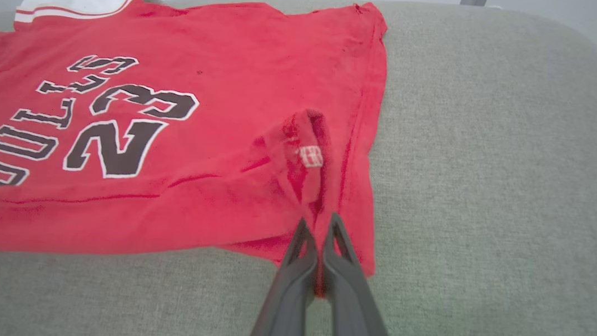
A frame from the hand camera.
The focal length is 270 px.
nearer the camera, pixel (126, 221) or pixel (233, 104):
pixel (126, 221)
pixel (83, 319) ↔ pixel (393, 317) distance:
18.0 cm
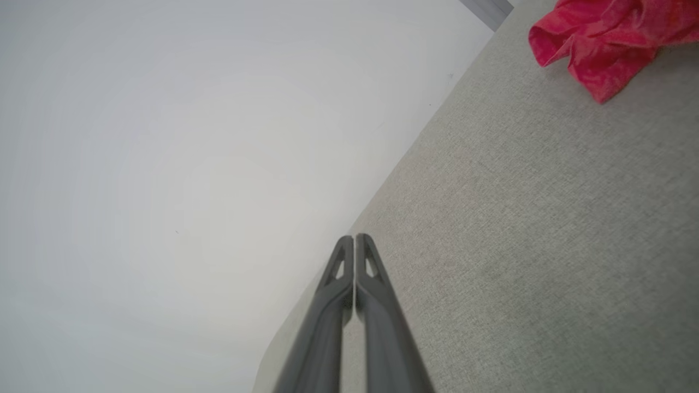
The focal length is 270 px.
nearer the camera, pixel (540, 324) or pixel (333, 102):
pixel (540, 324)
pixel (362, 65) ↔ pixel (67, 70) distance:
46.4 cm
